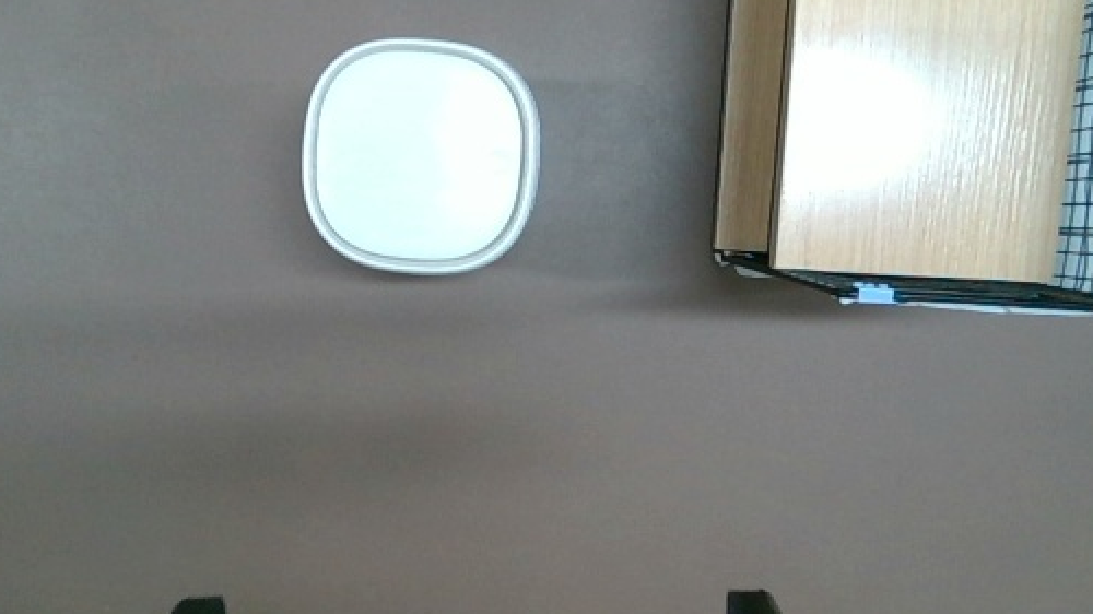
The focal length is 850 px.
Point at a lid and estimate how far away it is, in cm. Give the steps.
Position in the image: (420, 164)
Endpoints: (304, 156), (536, 156)
Size in the image = 536 - 304 = 232 px
Real size ≈ 12.9 cm
Depth = focal length * real size / size in the image = 850 * 12.9 / 232 = 47.3 cm
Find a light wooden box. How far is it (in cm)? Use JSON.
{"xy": [973, 81], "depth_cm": 44.4}
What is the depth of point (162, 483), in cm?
62.9
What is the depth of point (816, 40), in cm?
44.0
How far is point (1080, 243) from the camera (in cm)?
43.8
